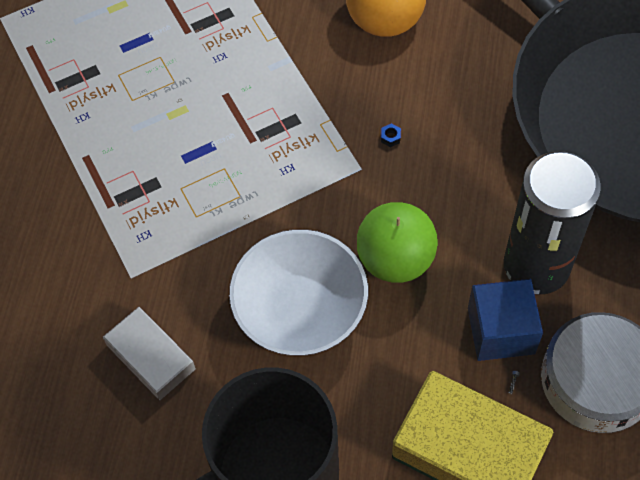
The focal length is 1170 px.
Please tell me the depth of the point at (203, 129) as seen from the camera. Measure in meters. Roughly 0.997 m.
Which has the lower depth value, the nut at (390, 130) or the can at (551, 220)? The can.
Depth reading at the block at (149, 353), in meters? Roughly 0.883 m.
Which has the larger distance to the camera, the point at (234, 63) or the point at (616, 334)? The point at (234, 63).
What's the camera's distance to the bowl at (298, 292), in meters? Roughly 0.920 m.
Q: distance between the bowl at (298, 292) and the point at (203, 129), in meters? Roughly 0.176 m.
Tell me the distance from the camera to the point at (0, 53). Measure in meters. Roughly 1.041 m.
